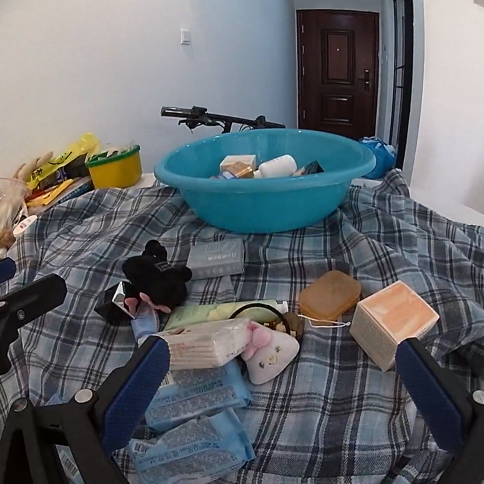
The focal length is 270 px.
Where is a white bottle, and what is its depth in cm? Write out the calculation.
Location: (282, 166)
Edge pixels: (258, 169), (296, 164)
Size in the image = √((296 - 258)² + (169 - 164)²) = 38 px
Actual size ≈ 6.5 cm
Distance from the camera = focal length · actual size / size in the image = 270 · 6.5 / 38 = 46.2 cm
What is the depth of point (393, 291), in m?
0.209
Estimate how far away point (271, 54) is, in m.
2.205
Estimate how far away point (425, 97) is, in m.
1.124
